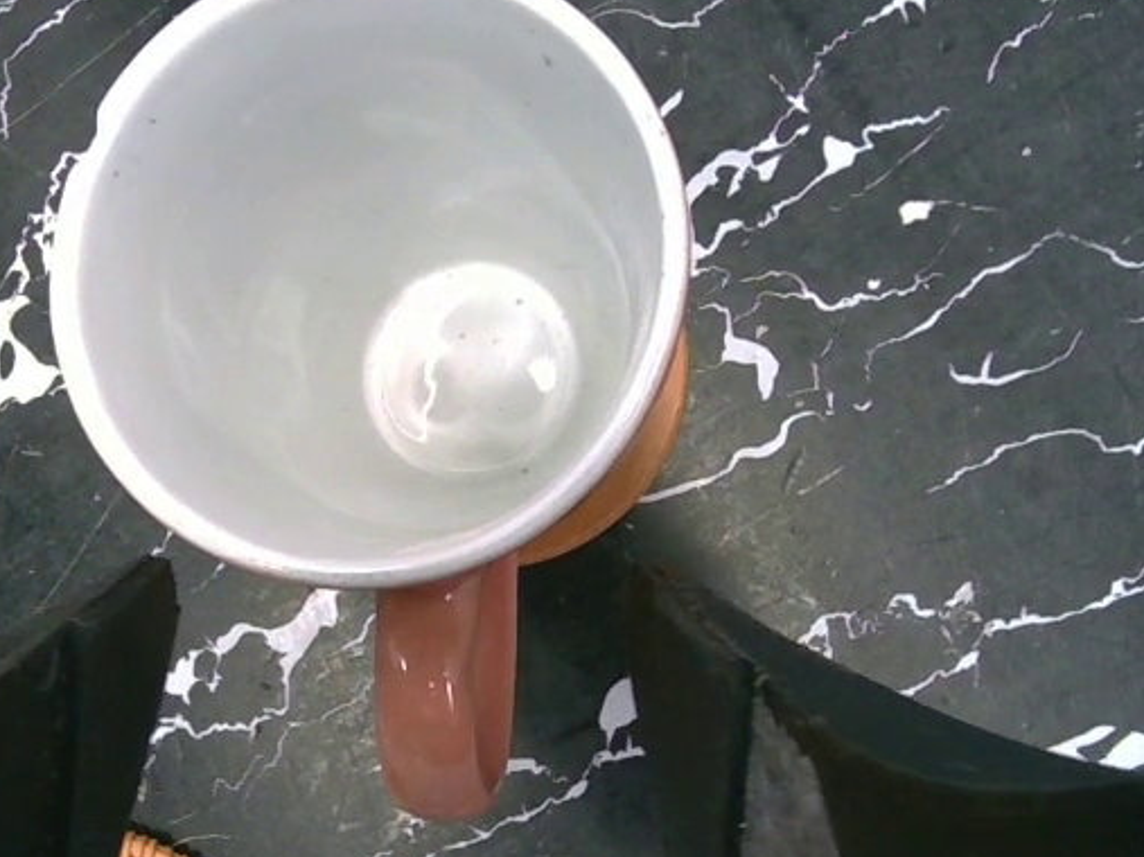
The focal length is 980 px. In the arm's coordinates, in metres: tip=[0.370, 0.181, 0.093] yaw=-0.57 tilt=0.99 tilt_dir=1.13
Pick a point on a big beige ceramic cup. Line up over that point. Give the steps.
Big beige ceramic cup: pixel (375, 237)
Spot straight below the gripper: (394, 579)
Gap right in the picture ~ -0.003 m
Gap up in the picture ~ 0.054 m
Picture right, in the arm's axes = (cos(yaw), sin(yaw)) = (cos(-0.57), sin(-0.57)) = (0.842, -0.540)
Picture up, in the arm's axes = (-sin(yaw), cos(yaw)) = (0.540, 0.842)
Move = gap right * picture right + gap up * picture up = -0.003 * (0.842, -0.540) + 0.054 * (0.540, 0.842) = (0.027, 0.047) m
Goal = tip + move = (0.370, 0.181) + (0.027, 0.047) = (0.397, 0.228) m
Length of the move = sqrt(0.027**2 + 0.047**2) = 0.054 m
Already lined up (within 0.02 m)? 0.054 >= 0.02, so no
